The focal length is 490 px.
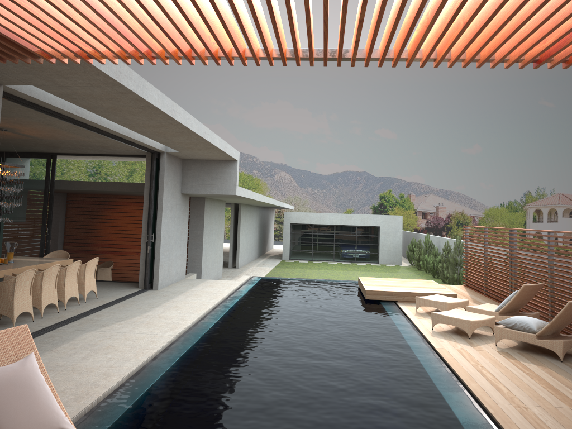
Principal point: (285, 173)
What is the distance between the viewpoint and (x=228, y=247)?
37820 millimetres

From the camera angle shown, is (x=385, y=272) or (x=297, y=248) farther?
(x=297, y=248)

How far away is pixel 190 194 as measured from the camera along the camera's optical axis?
13601mm

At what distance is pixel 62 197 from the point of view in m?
16.4

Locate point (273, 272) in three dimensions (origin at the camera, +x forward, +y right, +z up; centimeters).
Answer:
(2178, -53, -438)

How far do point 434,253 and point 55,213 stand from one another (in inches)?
600

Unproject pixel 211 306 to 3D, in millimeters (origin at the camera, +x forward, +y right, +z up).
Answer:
(9815, -1472, -2651)

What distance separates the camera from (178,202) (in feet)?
42.7

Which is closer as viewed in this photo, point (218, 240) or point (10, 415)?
point (10, 415)

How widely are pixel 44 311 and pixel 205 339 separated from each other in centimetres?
333

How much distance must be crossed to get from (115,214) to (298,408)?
1307cm

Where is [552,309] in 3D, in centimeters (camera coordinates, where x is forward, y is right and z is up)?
(877, 474, -243)

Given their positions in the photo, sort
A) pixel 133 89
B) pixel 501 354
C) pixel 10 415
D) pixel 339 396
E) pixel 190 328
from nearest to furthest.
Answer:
pixel 10 415, pixel 339 396, pixel 133 89, pixel 501 354, pixel 190 328

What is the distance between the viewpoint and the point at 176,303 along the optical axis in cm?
1005

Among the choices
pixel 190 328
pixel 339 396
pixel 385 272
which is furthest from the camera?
pixel 385 272

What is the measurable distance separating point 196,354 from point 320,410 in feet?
7.45

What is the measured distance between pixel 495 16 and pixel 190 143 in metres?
7.77

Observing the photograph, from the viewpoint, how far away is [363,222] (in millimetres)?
28311

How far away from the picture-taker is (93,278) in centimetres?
993

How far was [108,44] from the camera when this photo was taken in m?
3.77

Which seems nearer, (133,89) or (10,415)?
(10,415)

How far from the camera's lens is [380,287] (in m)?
11.5

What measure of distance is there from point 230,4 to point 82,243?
16.9 meters
